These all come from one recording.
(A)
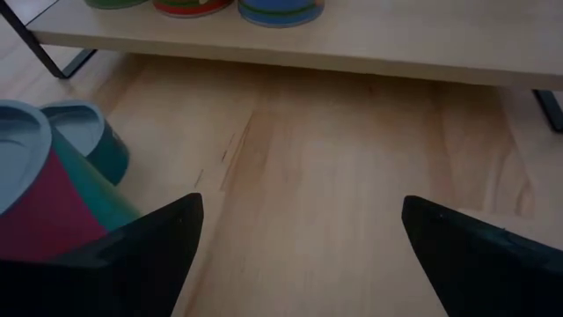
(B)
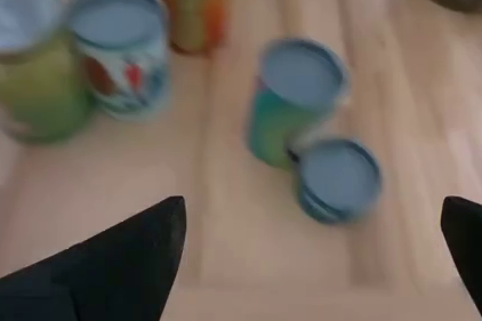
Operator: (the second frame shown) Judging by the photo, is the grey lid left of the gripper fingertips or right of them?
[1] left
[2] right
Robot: [2] right
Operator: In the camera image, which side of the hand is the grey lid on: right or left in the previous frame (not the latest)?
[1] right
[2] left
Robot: [2] left
